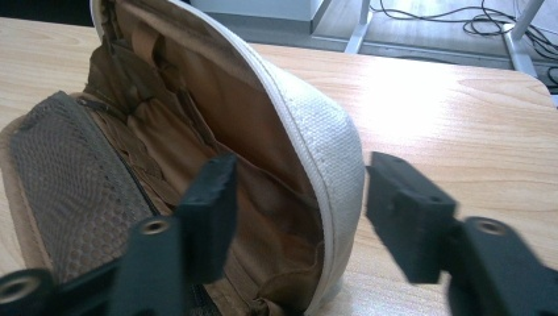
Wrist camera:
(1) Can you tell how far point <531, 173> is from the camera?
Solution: 18.9 cm
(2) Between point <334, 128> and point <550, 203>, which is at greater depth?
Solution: Point <550, 203>
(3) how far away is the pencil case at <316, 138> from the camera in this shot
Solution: 6.6 cm
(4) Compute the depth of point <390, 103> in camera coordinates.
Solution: 24.5 cm
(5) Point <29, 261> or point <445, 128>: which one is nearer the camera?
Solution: Point <29, 261>
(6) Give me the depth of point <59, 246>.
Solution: 12.5 cm
